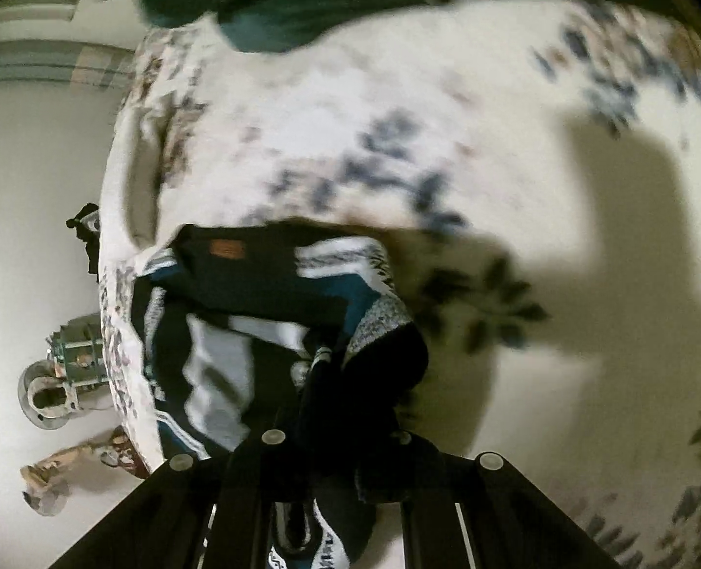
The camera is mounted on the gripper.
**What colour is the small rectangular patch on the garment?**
The small patch is orange-brown.

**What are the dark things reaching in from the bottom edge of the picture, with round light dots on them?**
They are the jaws of the gripper.

**Of the flowery white bed cover located at column 386, row 131 and pixel column 550, row 202, which one is farther from the camera?**
flowery white bed cover located at column 386, row 131

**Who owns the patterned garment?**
Can't tell from the photo.

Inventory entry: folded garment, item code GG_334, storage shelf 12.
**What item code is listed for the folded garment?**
The listed item code is GG_334.

